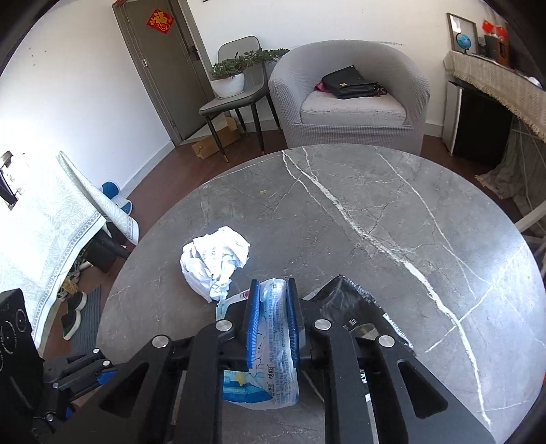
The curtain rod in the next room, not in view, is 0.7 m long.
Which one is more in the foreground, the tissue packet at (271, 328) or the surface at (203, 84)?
Going with the tissue packet at (271, 328).
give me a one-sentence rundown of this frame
A black gripper reaches over a round table holding a crumpled tissue, a blue and white packet and a dark wrapper, with chairs and a plant behind.
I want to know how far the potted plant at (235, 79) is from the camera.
Its depth is about 102.1 cm.
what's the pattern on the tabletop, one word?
marbled
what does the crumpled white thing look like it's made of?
It looks like soft tissue paper.
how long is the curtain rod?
0.7 m
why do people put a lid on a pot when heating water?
It traps heat so the water boils faster.
